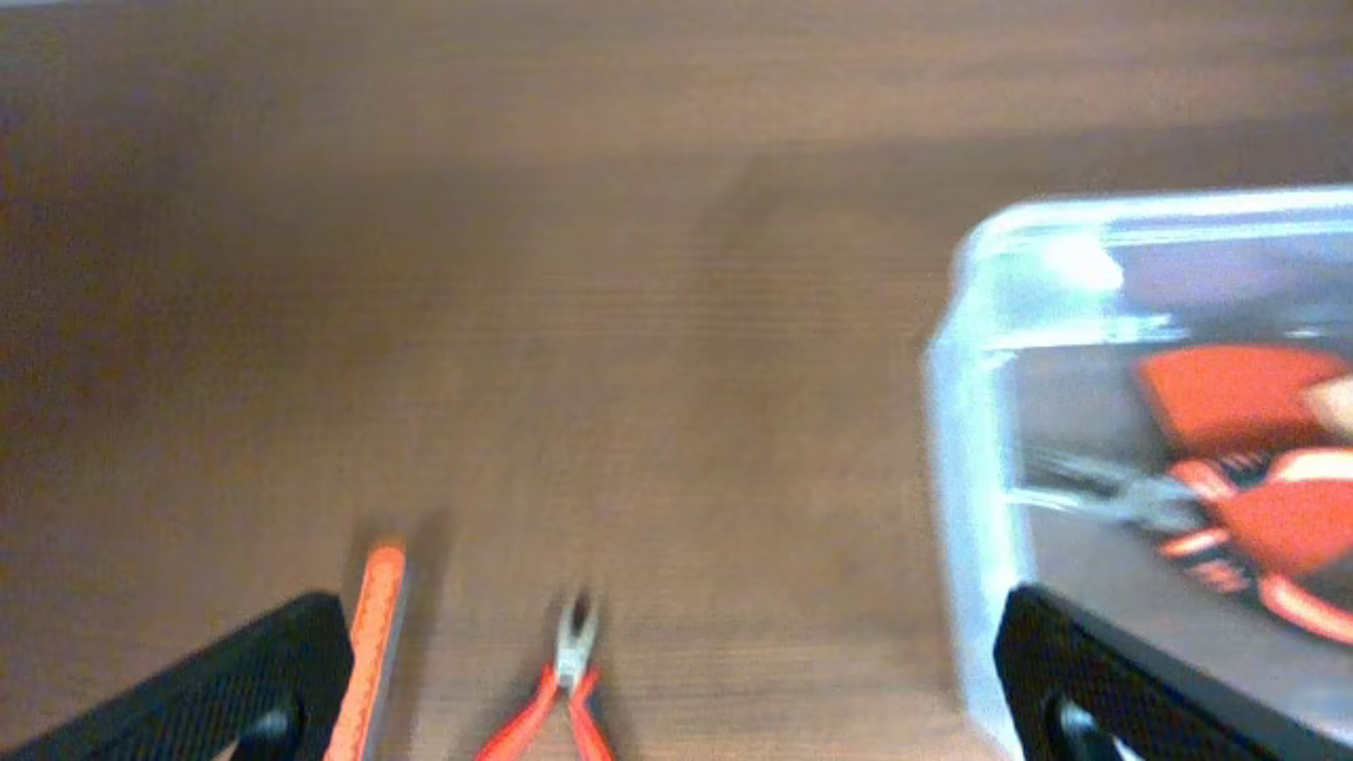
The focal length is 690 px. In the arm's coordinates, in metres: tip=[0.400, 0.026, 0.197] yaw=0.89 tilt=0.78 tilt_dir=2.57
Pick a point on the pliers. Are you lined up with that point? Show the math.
Pliers: at (571, 677)
Going straight down, the gripper lands at: (726, 613)
Error right in the picture ≈ -0.065 m
Error up in the picture ≈ -0.027 m
Picture right, in the arm's axes = (cos(yaw), sin(yaw)) = (cos(0.89), sin(0.89)) = (0.629, 0.777)
Picture up, in the arm's axes = (-sin(yaw), cos(yaw)) = (-0.777, 0.629)
Move = error right × picture right + error up × picture up = -0.065 × (0.629, 0.777) + (-0.027) × (-0.777, 0.629) = (-0.020, -0.067) m
Goal = tip + move = (0.400, 0.026) + (-0.020, -0.067) = (0.380, -0.041) m
Length of the move = √((-0.020)² + (-0.067)²) = 0.070 m
Lined up (within 0.02 m)? 0.070 ≥ 0.02, so no
